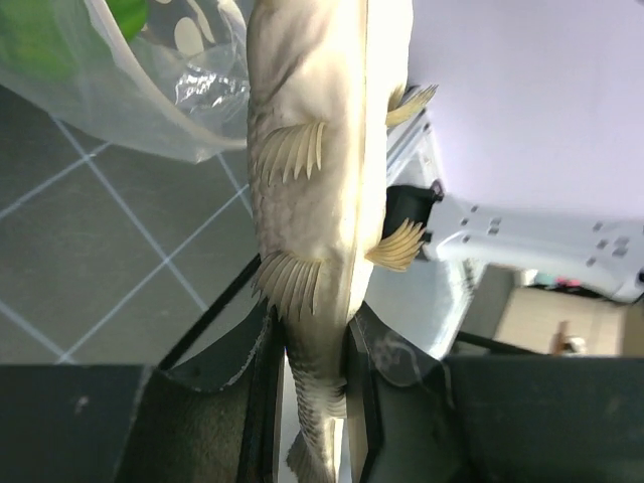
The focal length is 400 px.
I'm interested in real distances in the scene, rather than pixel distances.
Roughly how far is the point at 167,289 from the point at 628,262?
0.41m

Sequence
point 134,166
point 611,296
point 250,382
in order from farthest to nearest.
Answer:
1. point 611,296
2. point 134,166
3. point 250,382

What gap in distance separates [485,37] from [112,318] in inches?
23.89

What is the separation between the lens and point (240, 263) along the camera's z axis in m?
0.43

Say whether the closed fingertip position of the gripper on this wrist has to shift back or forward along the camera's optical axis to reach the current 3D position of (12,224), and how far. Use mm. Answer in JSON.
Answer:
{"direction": "forward", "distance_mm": 115}

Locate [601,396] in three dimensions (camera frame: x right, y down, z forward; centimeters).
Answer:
(2.3, 1.3, 3.2)

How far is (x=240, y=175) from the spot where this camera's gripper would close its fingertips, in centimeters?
28.8

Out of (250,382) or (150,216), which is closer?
(250,382)

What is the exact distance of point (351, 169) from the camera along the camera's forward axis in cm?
9.5

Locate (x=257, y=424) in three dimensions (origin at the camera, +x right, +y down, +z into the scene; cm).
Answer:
(-1.2, 3.2, 6.9)

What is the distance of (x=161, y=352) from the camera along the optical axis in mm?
367

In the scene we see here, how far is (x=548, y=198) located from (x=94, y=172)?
0.69 meters

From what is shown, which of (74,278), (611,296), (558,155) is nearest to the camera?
(74,278)

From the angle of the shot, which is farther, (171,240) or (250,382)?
(171,240)

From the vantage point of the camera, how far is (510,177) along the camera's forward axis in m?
0.70

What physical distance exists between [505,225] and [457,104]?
1.159 ft

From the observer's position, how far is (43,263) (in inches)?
11.09

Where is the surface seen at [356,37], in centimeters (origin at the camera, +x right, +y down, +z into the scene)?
(0.7, -4.5, 8.6)

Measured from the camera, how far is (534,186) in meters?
0.68

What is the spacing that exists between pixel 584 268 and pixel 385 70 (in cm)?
34.3

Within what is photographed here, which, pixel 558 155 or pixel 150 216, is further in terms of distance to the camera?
pixel 558 155

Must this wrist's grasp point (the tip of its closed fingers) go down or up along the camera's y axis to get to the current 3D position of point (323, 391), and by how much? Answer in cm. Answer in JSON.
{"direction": "down", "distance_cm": 2.9}

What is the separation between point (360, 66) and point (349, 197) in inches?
1.17

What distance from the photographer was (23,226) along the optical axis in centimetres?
27.0

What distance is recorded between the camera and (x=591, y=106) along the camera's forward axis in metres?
0.55

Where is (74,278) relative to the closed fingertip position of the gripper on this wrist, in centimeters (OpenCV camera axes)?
(-18.7, 0.8, 15.0)

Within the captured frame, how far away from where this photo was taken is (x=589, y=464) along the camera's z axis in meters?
0.03
